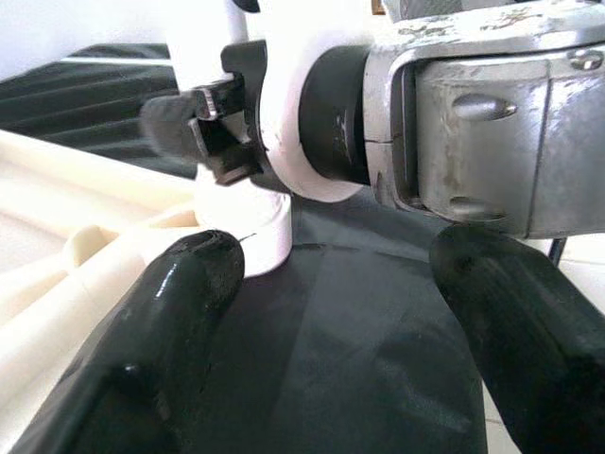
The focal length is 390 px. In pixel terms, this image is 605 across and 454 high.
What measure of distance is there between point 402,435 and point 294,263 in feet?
0.433

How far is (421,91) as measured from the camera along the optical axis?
81 millimetres

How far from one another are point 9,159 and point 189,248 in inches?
14.81

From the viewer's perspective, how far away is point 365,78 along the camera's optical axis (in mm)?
89

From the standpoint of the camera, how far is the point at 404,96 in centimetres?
8.4

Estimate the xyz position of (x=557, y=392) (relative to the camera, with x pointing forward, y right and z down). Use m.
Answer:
(0.058, 0.039, 0.025)

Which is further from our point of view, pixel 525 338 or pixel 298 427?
pixel 298 427

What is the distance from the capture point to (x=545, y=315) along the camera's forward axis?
0.198ft

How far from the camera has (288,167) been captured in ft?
0.358

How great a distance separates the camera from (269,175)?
0.382ft

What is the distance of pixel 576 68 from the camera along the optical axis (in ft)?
0.210

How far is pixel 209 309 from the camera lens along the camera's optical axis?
0.075 metres

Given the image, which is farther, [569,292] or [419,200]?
[419,200]

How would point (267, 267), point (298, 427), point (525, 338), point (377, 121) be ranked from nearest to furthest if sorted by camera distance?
point (525, 338) → point (377, 121) → point (298, 427) → point (267, 267)

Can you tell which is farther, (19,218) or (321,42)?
(19,218)

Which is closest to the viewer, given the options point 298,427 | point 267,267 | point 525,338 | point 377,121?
point 525,338

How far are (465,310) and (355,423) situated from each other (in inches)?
5.00

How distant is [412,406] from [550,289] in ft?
0.472

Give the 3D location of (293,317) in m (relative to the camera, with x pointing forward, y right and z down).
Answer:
(0.234, -0.007, 0.054)

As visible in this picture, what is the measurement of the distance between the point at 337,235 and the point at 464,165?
0.215 metres

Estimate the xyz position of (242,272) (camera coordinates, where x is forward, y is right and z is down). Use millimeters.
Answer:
(99, -16, 12)

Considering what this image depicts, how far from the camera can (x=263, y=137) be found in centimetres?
10.6

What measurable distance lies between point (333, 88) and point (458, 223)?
0.045m
